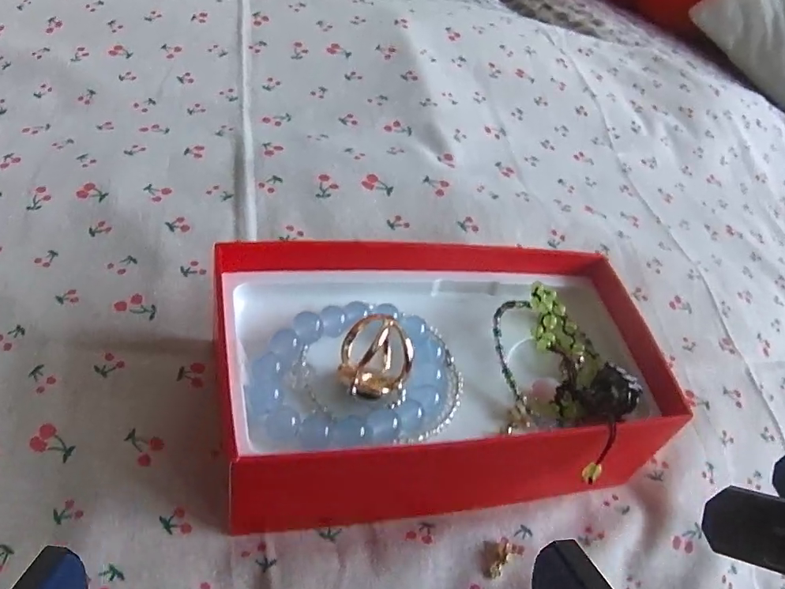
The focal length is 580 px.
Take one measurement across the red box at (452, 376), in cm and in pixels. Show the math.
Actual span ≈ 10.9 cm
Edges: (444, 245), (462, 510)
Span in the image = √((462 - 444)² + (510 - 245)²) = 266 px
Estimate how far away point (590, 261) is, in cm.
24.8
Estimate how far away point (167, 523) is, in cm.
20.2
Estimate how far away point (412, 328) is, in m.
0.223
